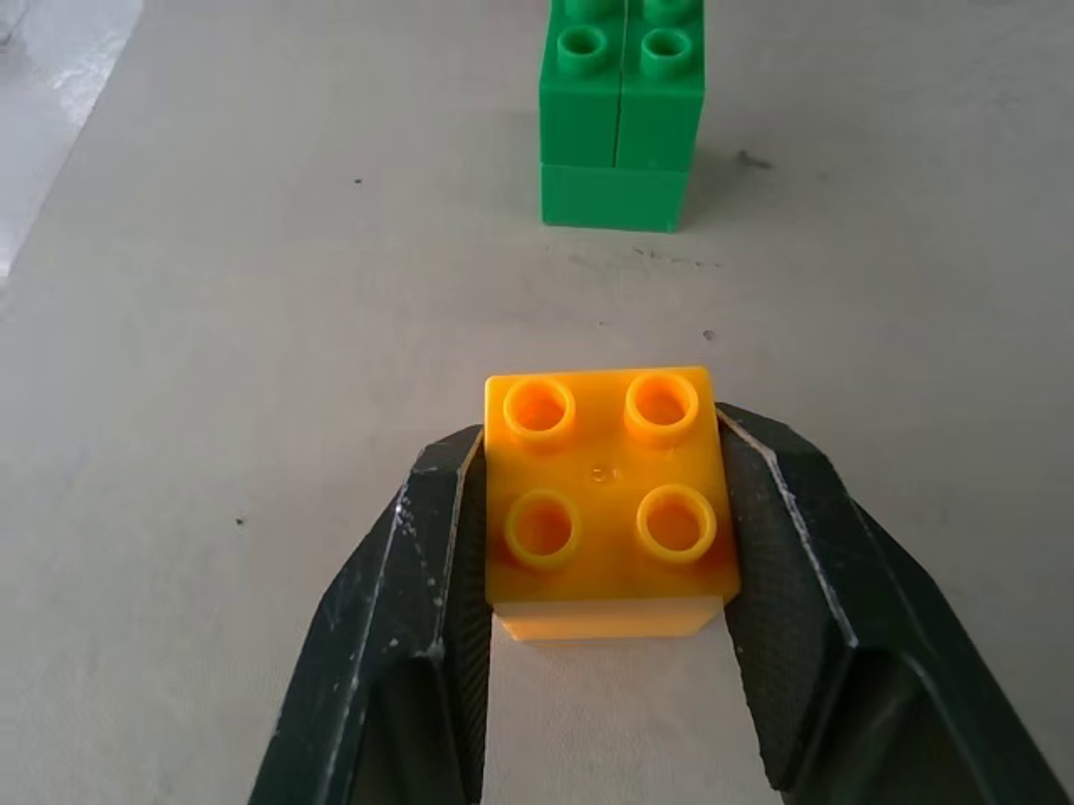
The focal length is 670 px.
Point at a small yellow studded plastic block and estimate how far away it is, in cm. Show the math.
Pixel: (608, 502)
Endpoints: (605, 371), (615, 638)
Size in the image = sqrt((615 - 605)^2 + (638 - 371)^2) = 267 px
Actual size ≈ 3.8 cm
Distance = focal length * actual size / size in the image = 670 * 3.8 / 267 = 9.5 cm
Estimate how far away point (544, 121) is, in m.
0.128
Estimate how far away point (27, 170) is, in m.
0.164
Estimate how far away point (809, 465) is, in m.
0.074
